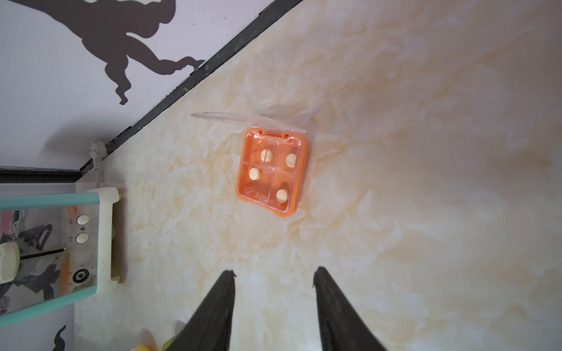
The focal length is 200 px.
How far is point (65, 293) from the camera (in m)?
0.313
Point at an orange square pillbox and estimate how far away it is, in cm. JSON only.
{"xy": [272, 174], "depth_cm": 18.3}
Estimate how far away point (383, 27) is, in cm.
14.9
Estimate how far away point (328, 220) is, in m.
0.165
